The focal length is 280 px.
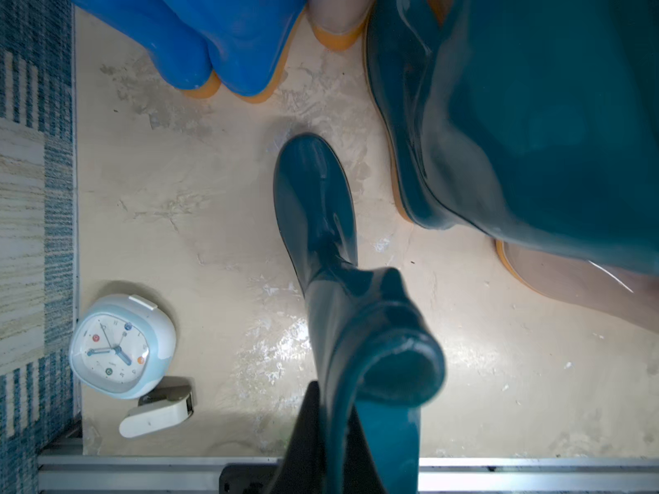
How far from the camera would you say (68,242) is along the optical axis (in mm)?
369

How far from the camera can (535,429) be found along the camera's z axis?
344mm

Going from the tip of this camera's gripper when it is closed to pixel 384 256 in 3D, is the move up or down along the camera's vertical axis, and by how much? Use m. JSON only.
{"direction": "up", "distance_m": 0.038}

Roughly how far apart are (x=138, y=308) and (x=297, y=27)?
348mm

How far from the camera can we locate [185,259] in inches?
13.09

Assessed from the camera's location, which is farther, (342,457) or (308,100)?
(308,100)

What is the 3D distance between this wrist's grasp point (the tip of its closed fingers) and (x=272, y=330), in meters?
0.25

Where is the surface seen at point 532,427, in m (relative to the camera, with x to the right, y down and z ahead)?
(0.251, 0.208, 0.344)

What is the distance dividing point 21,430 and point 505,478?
574 mm

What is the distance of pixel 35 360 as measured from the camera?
0.34m

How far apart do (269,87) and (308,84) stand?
0.05 metres

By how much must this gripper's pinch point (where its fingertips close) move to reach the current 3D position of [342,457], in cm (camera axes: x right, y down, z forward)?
(0.2, -0.4, -3.3)

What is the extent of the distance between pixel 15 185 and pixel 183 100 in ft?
0.65

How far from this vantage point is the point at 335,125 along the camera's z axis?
0.32 meters

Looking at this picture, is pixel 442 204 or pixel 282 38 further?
pixel 282 38

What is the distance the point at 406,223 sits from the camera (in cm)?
33.0

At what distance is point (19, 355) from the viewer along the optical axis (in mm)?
318

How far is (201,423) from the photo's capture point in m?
0.34

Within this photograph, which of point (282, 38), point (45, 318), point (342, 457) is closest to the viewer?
point (342, 457)

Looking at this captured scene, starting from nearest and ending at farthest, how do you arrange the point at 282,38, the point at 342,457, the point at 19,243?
the point at 342,457
the point at 282,38
the point at 19,243

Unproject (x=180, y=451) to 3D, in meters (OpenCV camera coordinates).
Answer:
(-0.182, 0.235, 0.346)

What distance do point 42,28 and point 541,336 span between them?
27.25 inches

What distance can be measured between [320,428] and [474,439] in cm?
37.2

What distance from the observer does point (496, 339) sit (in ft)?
1.11

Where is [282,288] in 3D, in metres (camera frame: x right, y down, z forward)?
(-0.057, 0.046, 0.334)

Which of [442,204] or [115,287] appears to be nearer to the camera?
[442,204]

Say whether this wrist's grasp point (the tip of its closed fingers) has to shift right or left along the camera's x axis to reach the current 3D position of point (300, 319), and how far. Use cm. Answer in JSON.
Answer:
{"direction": "left", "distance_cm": 3.6}
